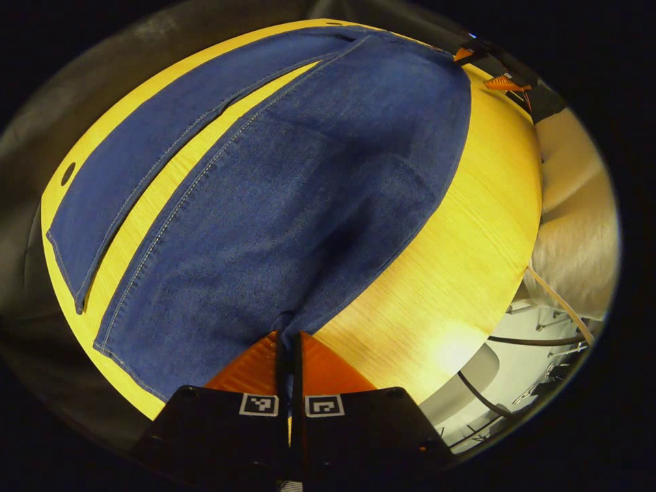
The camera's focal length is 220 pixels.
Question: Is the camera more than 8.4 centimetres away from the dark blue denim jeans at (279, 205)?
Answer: yep

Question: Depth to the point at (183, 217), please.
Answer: 14 centimetres

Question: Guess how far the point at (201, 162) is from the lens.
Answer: 15 centimetres

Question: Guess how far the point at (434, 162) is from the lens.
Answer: 15 centimetres

